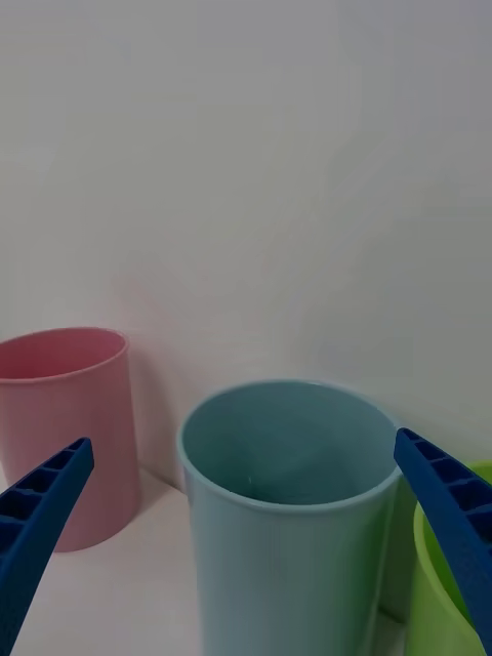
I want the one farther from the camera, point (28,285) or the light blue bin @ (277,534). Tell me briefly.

Point (28,285) is the farther one.

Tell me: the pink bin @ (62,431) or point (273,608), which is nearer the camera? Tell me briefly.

The closer one is point (273,608).

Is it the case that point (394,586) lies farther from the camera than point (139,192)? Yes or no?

No

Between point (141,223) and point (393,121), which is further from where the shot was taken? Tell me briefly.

Point (141,223) is the farther one.

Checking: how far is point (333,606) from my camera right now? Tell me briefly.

Around 25.7cm.

